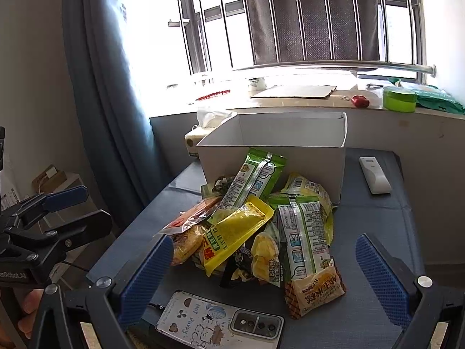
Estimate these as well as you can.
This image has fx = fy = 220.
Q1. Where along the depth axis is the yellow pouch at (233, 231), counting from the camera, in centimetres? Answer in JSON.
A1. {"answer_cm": 27.9}

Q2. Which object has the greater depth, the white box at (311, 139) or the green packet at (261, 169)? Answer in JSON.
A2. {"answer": "white box"}

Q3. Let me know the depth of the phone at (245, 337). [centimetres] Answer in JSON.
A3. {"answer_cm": 20.3}

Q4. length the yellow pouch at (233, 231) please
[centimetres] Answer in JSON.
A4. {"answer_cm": 11.3}

